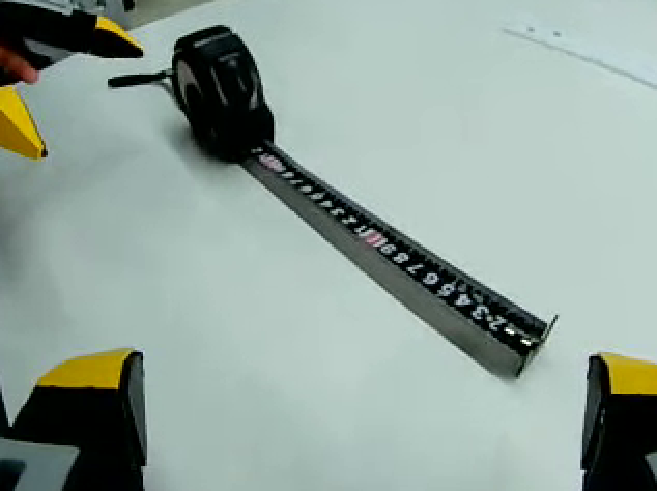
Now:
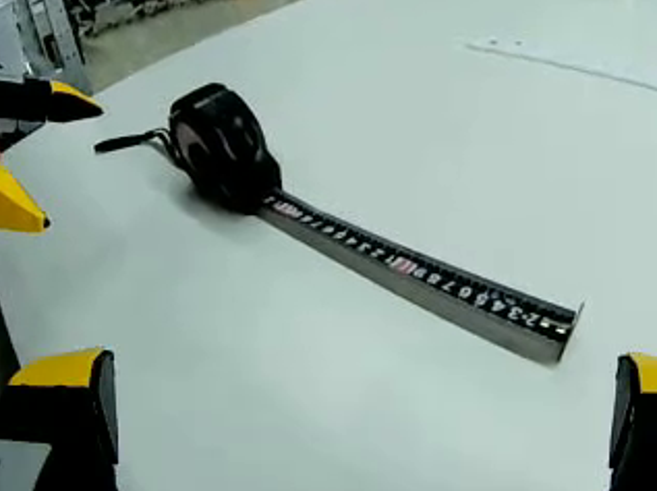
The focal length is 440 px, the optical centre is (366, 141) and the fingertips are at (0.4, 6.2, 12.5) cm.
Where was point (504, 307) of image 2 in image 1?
[470, 303]
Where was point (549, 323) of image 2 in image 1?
[515, 331]
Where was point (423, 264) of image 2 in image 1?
[394, 240]
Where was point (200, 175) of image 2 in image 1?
[194, 117]
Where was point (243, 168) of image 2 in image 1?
[234, 114]
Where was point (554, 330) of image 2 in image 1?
[519, 340]
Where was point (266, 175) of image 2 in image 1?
[258, 125]
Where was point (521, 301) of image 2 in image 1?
[489, 300]
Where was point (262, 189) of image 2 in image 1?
[252, 139]
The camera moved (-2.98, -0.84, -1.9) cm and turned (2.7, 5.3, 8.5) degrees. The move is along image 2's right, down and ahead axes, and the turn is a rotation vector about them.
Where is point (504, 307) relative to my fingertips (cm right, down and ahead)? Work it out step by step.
Same point in image 1: (470, 303)
Lens distortion: too large to triangulate
Depth by eye ≈ 20.5 cm
Right of the camera ≈ 7.0 cm
Down from the camera ≈ 8.5 cm
From the fingertips = (right, down, depth) - fingertips = (7.0, 8.5, 20.5) - (0.4, 6.2, 12.5) = (6.6, 2.3, 8.0) cm
Is that point where the fingertips would close? no
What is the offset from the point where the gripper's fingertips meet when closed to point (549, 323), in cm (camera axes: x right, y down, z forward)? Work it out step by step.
Same point in image 1: (515, 331)
Lens distortion: too large to triangulate
Depth by eye ≈ 19.1 cm
Right of the camera ≈ 9.0 cm
Down from the camera ≈ 9.0 cm
From the fingertips = (right, down, depth) - fingertips = (9.0, 9.0, 19.1) - (0.4, 6.2, 12.5) = (8.6, 2.8, 6.6) cm
Is that point where the fingertips would close? no
